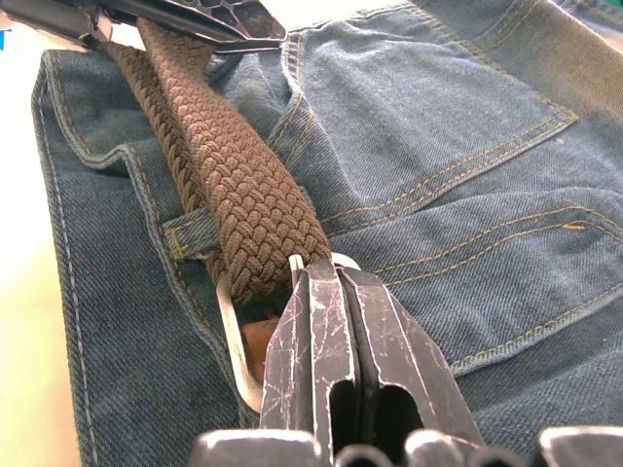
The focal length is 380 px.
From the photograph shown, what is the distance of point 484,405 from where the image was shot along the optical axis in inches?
4.22

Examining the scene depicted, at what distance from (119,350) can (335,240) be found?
0.075 m

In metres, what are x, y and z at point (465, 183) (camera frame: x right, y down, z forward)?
(0.069, -0.023, 0.171)

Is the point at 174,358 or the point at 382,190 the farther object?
the point at 382,190

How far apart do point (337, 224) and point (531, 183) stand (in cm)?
10.2

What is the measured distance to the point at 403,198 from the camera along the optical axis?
161 mm

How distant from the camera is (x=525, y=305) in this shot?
0.420 ft

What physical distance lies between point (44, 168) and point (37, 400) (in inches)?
3.23

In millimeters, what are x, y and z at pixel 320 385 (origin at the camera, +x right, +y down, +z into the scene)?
(1, 23, 57)

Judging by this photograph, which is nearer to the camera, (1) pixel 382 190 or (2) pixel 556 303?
(2) pixel 556 303

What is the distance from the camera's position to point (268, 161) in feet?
0.408

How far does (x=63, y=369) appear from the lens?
0.111 metres

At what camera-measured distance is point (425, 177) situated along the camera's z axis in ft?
0.557

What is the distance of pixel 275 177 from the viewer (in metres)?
0.120

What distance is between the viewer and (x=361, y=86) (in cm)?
20.8

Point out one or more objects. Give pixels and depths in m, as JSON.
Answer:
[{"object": "silver buckle", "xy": [232, 337], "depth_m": 0.100}, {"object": "strap", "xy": [234, 184], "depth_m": 0.113}]

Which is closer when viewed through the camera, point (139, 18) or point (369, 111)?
point (139, 18)

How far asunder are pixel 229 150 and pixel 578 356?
0.129m
